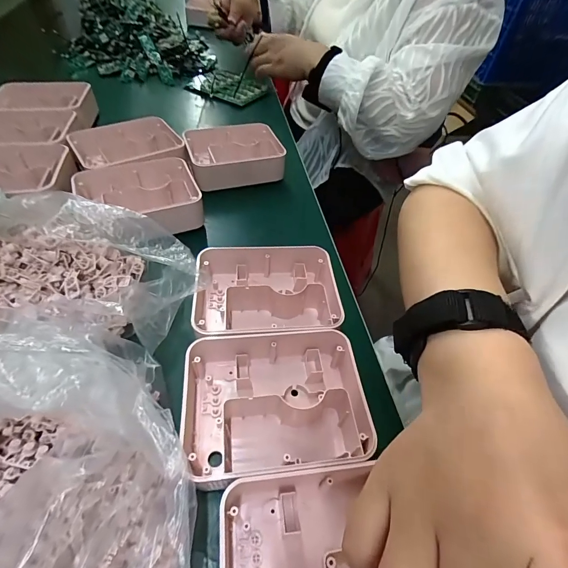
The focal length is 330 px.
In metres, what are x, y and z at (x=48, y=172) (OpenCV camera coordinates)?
(-0.268, -0.127, 0.374)

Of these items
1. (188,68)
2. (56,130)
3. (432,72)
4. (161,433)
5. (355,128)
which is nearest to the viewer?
(161,433)

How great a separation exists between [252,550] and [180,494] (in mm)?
66

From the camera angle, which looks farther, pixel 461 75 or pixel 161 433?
pixel 461 75

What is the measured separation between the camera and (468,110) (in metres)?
1.68

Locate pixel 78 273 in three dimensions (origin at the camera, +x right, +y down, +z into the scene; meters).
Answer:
(-0.185, -0.009, 0.295)

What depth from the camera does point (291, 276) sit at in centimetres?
35.2

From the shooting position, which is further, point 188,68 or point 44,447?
point 188,68

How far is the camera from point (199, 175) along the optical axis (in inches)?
16.50

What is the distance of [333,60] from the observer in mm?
590

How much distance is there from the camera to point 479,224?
227mm

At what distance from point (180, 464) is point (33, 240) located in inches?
10.01

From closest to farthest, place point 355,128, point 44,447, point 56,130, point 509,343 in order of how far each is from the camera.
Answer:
point 509,343 → point 44,447 → point 56,130 → point 355,128

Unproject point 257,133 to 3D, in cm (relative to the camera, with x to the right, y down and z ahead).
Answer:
(-4.0, -22.4, 48.9)

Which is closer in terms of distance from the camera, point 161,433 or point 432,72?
point 161,433

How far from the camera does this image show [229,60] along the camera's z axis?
88.7 centimetres

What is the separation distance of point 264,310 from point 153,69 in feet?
2.02

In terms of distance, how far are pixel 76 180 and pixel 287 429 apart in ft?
1.15

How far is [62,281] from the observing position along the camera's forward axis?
28.7cm

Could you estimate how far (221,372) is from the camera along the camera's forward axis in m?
0.28

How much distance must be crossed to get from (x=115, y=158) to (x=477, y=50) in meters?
0.58

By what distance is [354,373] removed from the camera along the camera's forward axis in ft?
0.82

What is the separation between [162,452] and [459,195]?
0.26 metres
